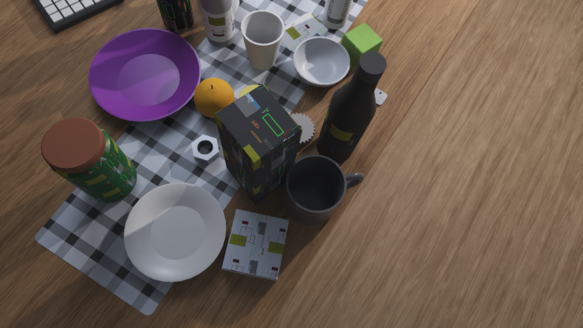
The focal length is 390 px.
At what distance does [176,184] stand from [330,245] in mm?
809

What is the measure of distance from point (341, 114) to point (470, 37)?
4.647ft

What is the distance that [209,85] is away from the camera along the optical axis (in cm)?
59.7

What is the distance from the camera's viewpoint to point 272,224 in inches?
22.04

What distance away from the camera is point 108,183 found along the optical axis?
51.7 cm

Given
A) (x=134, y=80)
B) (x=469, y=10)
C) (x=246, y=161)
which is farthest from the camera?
(x=469, y=10)

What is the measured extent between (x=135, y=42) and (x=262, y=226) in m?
0.384

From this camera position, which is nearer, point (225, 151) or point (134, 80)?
point (225, 151)

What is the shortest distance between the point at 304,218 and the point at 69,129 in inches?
12.56

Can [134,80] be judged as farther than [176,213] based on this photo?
Yes

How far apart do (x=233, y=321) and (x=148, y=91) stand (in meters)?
0.385

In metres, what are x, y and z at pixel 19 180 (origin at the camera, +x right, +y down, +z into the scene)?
(-0.403, 0.025, 0.582)

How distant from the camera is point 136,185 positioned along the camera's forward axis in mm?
593

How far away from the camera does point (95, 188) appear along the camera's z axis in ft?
1.678

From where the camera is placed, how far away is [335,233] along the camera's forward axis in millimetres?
1308

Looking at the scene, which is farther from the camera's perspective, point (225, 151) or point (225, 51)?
point (225, 51)

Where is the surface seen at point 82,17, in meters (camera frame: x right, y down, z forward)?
(-0.362, -0.254, 0.680)

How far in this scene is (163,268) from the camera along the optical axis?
0.542 metres

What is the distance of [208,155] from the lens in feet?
1.960

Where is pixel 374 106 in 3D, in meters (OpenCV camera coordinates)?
(0.105, -0.073, 0.497)

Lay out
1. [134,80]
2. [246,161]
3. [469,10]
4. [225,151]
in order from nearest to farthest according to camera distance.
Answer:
[246,161] → [225,151] → [134,80] → [469,10]

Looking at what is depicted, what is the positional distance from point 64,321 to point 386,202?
1.052m

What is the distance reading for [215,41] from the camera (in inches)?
26.74
